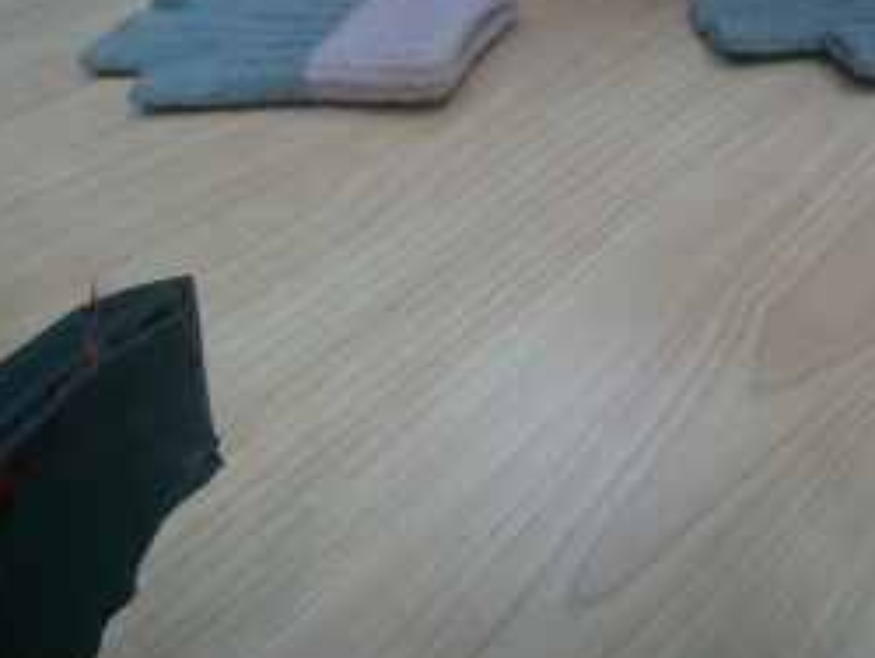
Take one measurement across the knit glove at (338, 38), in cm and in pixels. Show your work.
True size ≈ 15.7 cm
Opposite edges: (99, 38), (495, 38)
Size in pixels = 495 - 99 = 396 px
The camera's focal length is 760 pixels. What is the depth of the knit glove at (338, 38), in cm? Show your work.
Distance = focal length * true size / size in pixels = 760 * 15.7 / 396 = 30.1 cm
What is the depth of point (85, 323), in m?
0.078
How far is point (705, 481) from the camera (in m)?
0.142
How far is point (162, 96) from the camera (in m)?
0.263
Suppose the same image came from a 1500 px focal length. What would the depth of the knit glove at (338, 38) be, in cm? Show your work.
Distance = focal length * true size / size in pixels = 1500 * 15.7 / 396 = 59.5 cm
